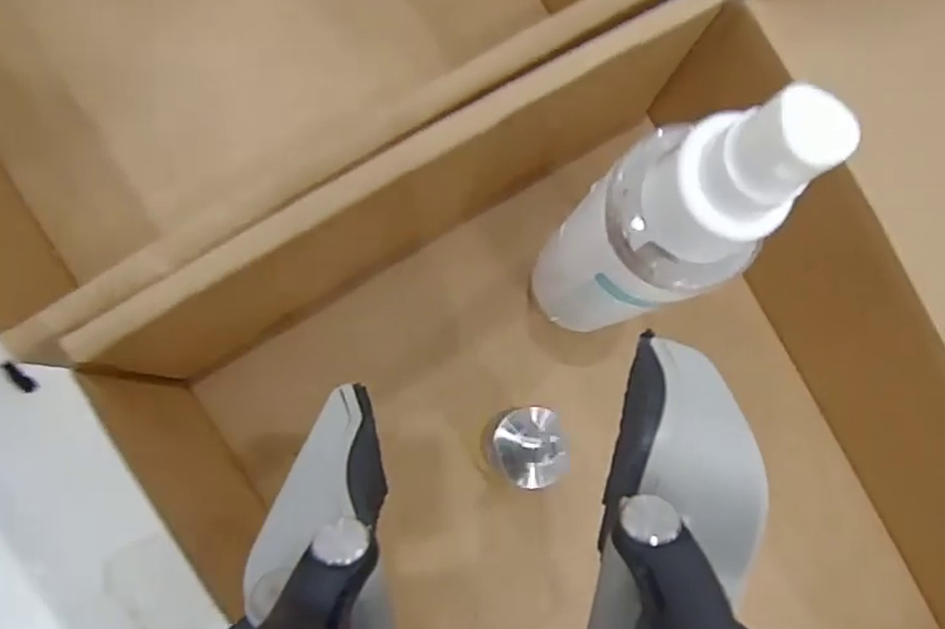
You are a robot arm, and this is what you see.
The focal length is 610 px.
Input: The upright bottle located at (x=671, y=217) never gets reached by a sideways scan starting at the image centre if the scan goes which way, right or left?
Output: left
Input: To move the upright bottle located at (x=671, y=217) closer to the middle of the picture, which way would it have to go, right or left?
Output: left
